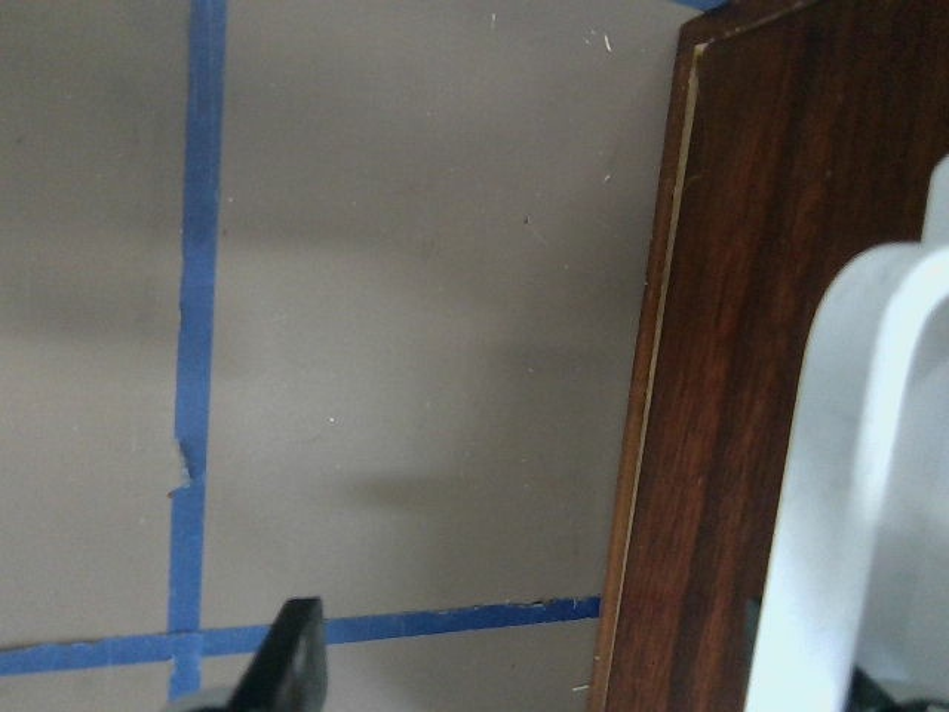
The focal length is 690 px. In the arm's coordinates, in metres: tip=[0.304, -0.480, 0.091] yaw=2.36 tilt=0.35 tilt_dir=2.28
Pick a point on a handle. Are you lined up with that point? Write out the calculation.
Handle: pixel (847, 447)
Spot straight below the gripper: (421, 485)
Error right in the image ≈ 0.043 m
Error up in the image ≈ 0.045 m
Image right, in the arm's axes = (cos(yaw), sin(yaw)) = (cos(2.36), sin(2.36)) = (-0.710, 0.704)
Image up, in the arm's axes = (-sin(yaw), cos(yaw)) = (-0.704, -0.710)
Move = error right · image right + error up · image up = 0.043 · (-0.710, 0.704) + 0.045 · (-0.704, -0.710) = (-0.062, -0.002) m
Target = tip + move = (0.304, -0.480) + (-0.062, -0.002) = (0.242, -0.482) m
Distance to move = √((-0.062)² + (-0.002)²) = 0.062 m
Lined up (within 0.02 m)? 0.062 ≥ 0.02, so no
